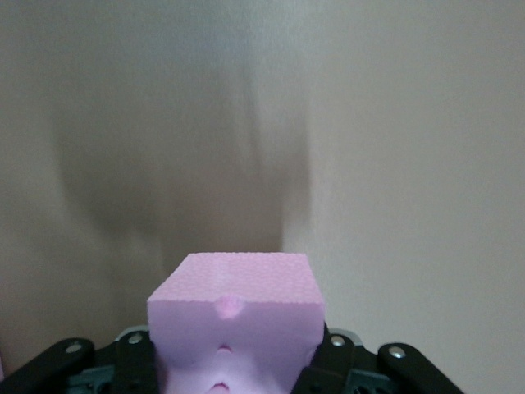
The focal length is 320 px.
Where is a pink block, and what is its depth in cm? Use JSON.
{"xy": [235, 319], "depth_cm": 10.4}
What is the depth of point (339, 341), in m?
0.106
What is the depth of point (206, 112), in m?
0.182
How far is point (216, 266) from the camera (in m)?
0.133
